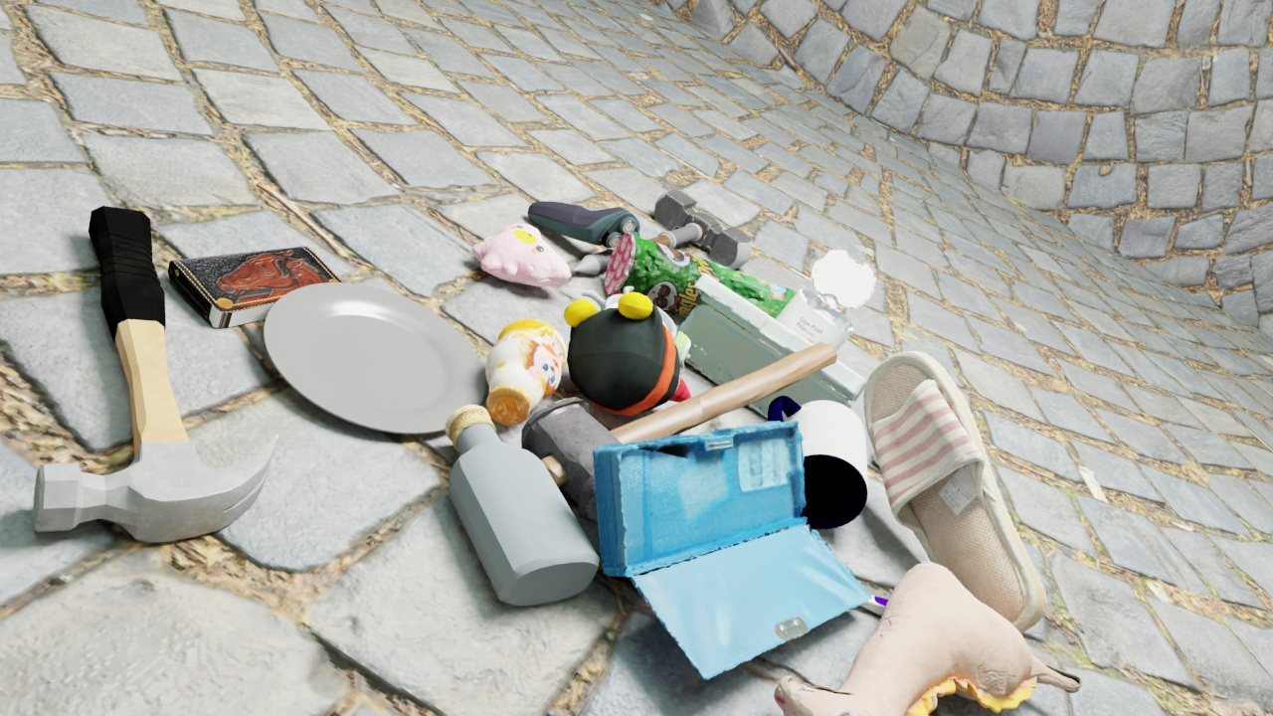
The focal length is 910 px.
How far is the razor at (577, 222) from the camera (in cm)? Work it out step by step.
Edges: (527, 217), (640, 228)
True size across the line of sight: about 13.2 cm
Size in pixels = sqrt((640 - 527)^2 + (228 - 217)^2) = 114 px
Distance from the camera = focal length * true size / size in pixels = 910 * 13.2 / 114 = 105.4 cm
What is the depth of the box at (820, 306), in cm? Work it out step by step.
Edges: (854, 258), (805, 338)
True size across the line of sight: about 10.3 cm
Size in pixels = sqrt((854 - 805)^2 + (338 - 258)^2) = 94 px
Distance from the camera = focal length * true size / size in pixels = 910 * 10.3 / 94 = 99.7 cm
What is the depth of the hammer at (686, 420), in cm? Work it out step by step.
Edges: (549, 472), (833, 351)
True size across the line of sight: about 26.1 cm
Size in pixels = sqrt((833 - 549)^2 + (472 - 351)^2) = 309 px
Distance from the camera = focal length * true size / size in pixels = 910 * 26.1 / 309 = 76.9 cm
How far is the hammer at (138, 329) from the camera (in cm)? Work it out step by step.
Edges: (142, 212), (142, 541)
True size across the line of sight: about 22.4 cm
Size in pixels = 541 - 212 = 329 px
Distance from the camera = focal length * true size / size in pixels = 910 * 22.4 / 329 = 62.0 cm
